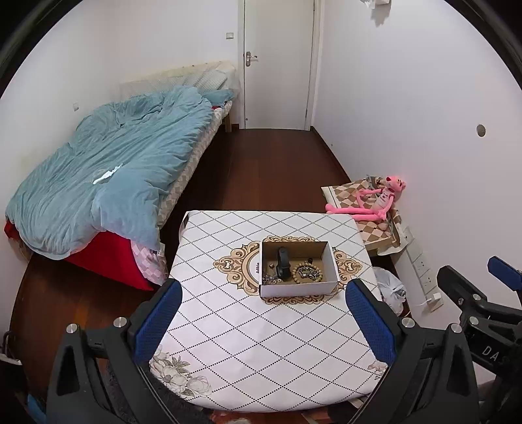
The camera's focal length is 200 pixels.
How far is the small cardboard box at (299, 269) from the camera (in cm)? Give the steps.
Actual size ≈ 13.9 cm
Endpoints: (299, 241), (299, 296)
Size in pixels = 296 - 241 = 55 px
Distance from the camera = focal length * actual size / size in pixels = 200 * 13.9 / 55 = 50.5 cm
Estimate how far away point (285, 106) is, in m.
2.222
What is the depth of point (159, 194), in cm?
63.5
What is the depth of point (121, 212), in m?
0.495
